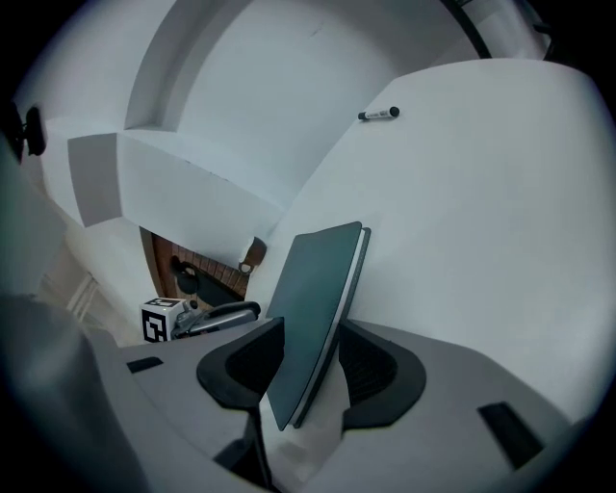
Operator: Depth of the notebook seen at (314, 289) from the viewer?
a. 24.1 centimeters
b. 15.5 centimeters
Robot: b
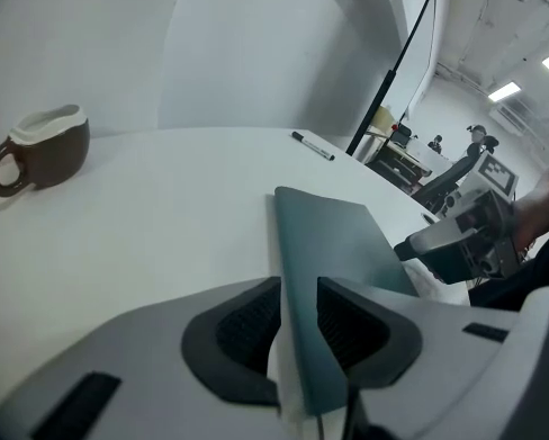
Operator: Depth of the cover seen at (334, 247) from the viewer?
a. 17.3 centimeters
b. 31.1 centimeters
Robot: a
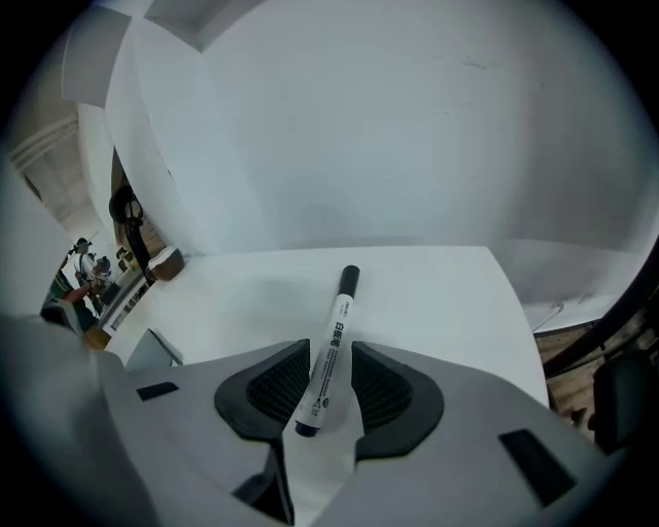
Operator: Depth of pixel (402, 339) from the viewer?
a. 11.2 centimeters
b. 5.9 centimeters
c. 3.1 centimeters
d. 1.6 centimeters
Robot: a
